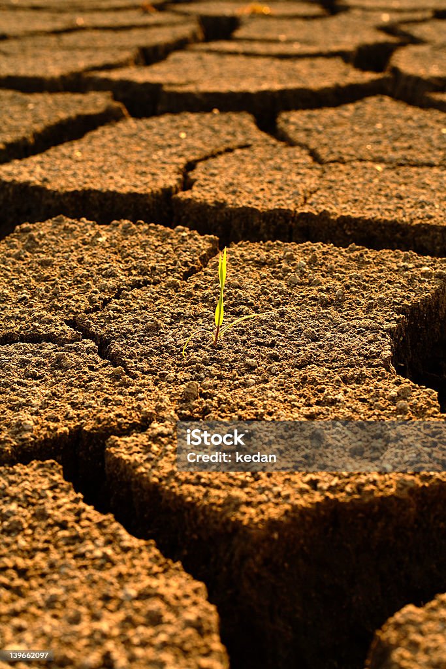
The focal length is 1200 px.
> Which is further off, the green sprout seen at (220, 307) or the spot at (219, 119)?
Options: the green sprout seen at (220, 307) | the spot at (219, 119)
the spot at (219, 119)
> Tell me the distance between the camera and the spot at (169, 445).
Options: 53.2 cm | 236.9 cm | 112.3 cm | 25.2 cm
53.2 cm
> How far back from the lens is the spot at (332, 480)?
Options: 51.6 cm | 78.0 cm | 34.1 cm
51.6 cm
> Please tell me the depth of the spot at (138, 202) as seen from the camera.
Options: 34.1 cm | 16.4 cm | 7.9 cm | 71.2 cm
71.2 cm
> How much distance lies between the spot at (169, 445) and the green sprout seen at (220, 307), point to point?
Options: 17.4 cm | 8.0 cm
8.0 cm
